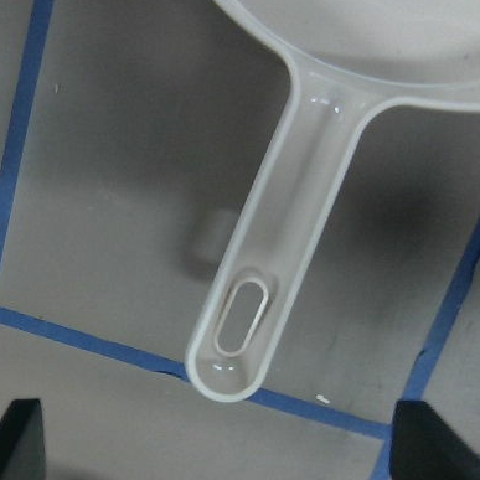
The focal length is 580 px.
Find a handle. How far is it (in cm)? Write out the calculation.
Position in the image: (310, 124)
Edge pixels: (221, 401), (336, 82)
Apparent size = √((336 - 221)² + (401 - 82)²) = 339 px
Real size ≈ 16.0 cm
Distance from the camera = focal length × real size / apparent size = 580 × 16.0 / 339 = 27.4 cm
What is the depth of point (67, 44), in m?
0.28
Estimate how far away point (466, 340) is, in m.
0.30
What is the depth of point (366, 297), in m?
0.30
